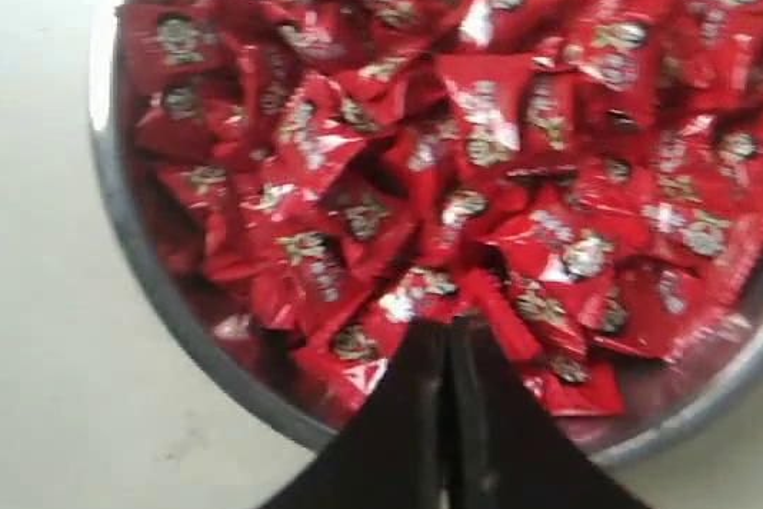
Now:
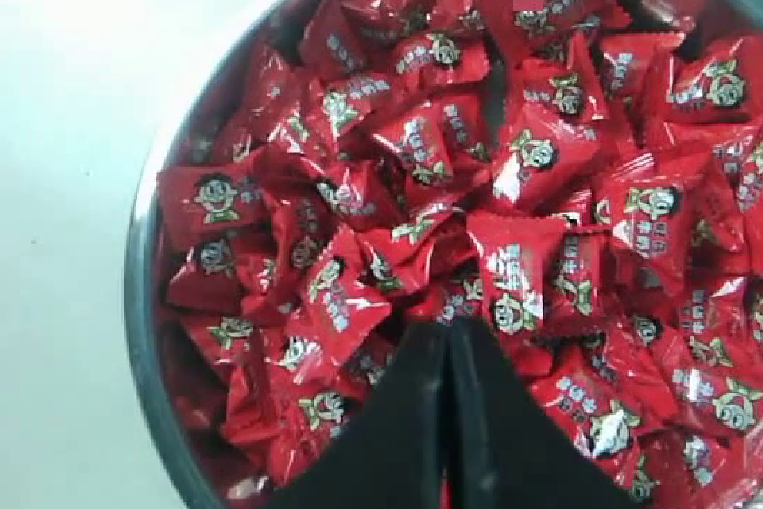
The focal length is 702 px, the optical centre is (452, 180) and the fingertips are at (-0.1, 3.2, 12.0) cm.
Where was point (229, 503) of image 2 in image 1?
[219, 340]
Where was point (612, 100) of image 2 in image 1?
out of view
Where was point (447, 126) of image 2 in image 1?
out of view
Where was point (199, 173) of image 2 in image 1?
[158, 11]
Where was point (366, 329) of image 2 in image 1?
[341, 162]
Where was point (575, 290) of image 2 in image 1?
[548, 127]
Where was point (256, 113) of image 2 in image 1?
out of view
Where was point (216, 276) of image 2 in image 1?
[184, 122]
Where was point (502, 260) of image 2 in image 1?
[474, 96]
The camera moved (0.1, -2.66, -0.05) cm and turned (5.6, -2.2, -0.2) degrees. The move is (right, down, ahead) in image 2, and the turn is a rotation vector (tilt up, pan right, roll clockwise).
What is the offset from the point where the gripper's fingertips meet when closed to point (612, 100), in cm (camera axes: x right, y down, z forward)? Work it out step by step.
Match in image 1: out of view, so can't triangulate
Depth ≈ 24.6 cm
Right of the camera = (x − centre x) × depth / focal length = (612 − 452) × 24.6 / 702 = 5.6 cm
Down from the camera = (y − centre y) × depth / focal length = (100 − 180) × 24.6 / 702 = -2.8 cm
From the fingertips = (right, down, depth) − fingertips = (5.6, -2.8, 24.6) − (-0.1, 3.2, 12.0) = (5.7, -6.0, 12.6) cm
Between the fingers? no
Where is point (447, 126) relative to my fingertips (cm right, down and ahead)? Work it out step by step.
Match in image 1: out of view, so can't triangulate
Depth ≈ 24.4 cm
Right of the camera = (x − centre x) × depth / focal length = (447 − 452) × 24.4 / 702 = -0.2 cm
Down from the camera = (y − centre y) × depth / focal length = (126 − 180) × 24.4 / 702 = -1.9 cm
From the fingertips = (right, down, depth) − fingertips = (-0.2, -1.9, 24.4) − (-0.1, 3.2, 12.0) = (-0.1, -5.1, 12.4) cm
Between the fingers? no
